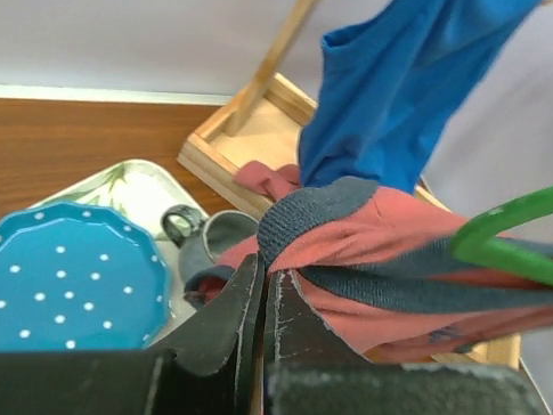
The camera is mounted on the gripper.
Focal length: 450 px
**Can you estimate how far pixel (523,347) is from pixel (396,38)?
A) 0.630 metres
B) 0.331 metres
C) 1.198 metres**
A) 0.630 metres

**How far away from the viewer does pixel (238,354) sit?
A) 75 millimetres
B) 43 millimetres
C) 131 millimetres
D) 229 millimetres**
A) 75 millimetres

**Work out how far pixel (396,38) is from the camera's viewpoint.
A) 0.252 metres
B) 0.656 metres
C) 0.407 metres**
C) 0.407 metres

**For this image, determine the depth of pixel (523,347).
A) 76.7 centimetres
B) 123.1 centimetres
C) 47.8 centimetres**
A) 76.7 centimetres

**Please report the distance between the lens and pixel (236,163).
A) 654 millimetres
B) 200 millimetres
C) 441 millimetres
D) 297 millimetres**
A) 654 millimetres

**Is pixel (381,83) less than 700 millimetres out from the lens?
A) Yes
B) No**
A) Yes

